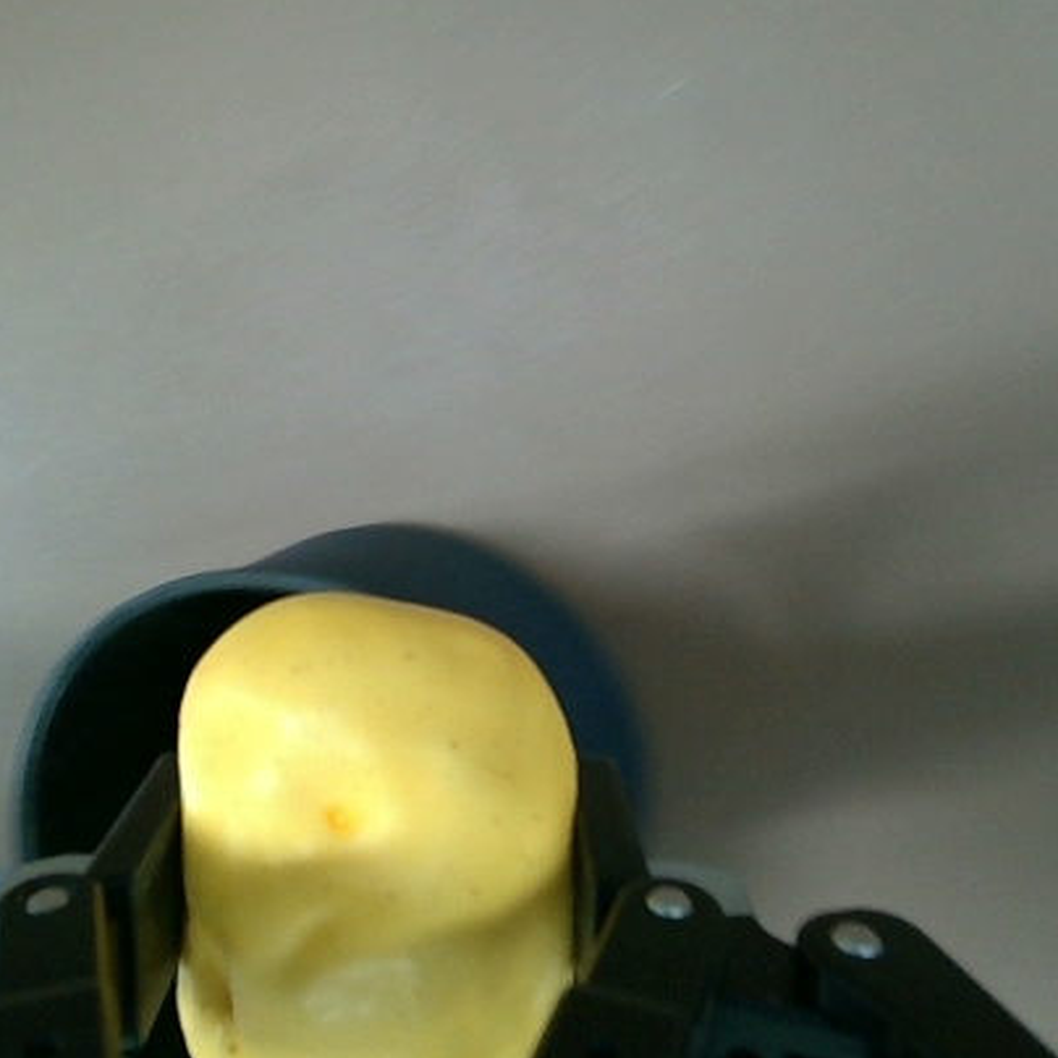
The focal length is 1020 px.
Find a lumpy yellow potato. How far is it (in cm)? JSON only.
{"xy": [375, 747], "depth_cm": 12.5}
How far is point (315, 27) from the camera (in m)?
0.314
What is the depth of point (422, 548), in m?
0.307
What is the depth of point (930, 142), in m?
0.259
